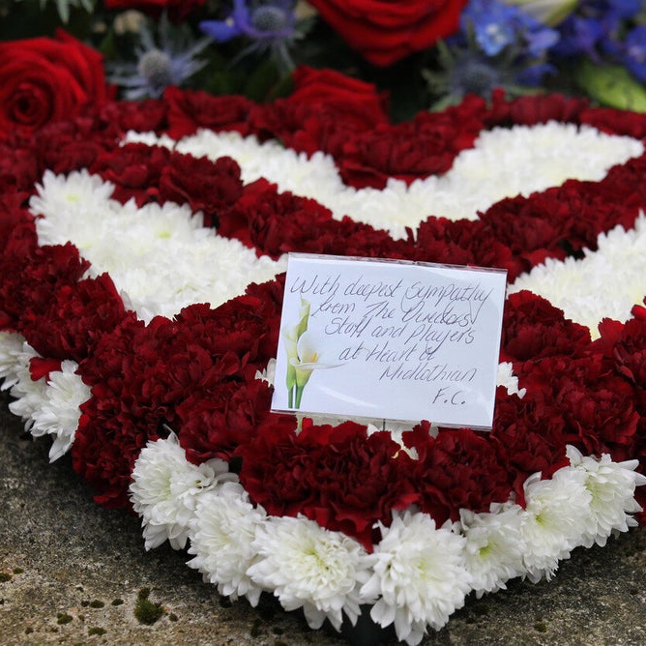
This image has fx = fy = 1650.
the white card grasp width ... 10.2 cm.
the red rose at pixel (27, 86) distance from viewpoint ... 101.2 cm.
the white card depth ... 77.5 cm.
